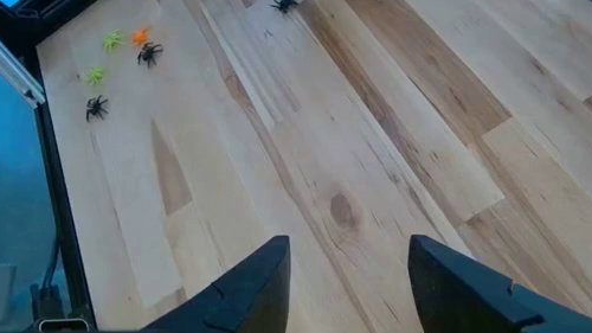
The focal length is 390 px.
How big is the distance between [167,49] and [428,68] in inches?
11.75

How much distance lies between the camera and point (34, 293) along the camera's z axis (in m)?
0.372

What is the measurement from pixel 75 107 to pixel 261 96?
253mm

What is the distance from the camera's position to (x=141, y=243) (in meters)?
0.374

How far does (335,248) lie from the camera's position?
30.4 cm

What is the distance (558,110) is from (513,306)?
0.916ft

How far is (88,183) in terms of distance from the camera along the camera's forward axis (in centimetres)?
43.0

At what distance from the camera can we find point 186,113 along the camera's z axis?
41.5 centimetres

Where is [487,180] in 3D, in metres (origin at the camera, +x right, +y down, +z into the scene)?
(0.144, 0.011, 0.280)

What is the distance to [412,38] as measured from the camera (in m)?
0.349

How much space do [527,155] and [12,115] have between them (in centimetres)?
60.2

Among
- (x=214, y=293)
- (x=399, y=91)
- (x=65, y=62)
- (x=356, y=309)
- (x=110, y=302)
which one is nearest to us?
(x=214, y=293)

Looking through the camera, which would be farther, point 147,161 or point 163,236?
point 147,161

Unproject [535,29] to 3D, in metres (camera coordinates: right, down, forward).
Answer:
(0.199, -0.114, 0.309)

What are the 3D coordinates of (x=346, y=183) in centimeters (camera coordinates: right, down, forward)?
(4.3, 1.4, 32.1)

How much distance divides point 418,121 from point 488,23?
4.25 inches

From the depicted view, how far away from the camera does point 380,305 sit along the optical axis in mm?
276

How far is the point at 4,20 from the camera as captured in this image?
524 millimetres

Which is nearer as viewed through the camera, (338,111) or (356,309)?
(356,309)

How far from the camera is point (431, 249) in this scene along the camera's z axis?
9.1cm

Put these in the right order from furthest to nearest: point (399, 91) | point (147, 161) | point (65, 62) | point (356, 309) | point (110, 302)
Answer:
point (65, 62), point (147, 161), point (110, 302), point (399, 91), point (356, 309)

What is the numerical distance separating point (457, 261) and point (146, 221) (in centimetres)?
35.1

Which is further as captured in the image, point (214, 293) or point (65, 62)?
point (65, 62)
